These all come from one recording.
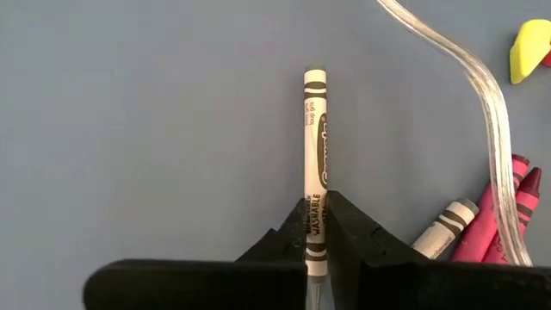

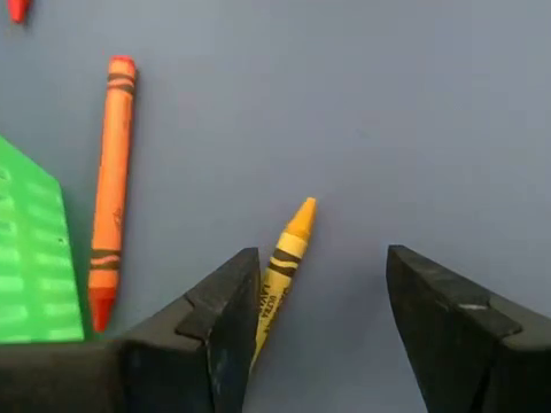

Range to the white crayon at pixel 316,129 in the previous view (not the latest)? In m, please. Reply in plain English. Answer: Depth: 0.101 m.
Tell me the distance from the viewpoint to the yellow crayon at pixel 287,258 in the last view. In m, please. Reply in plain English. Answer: It's about 0.115 m away.
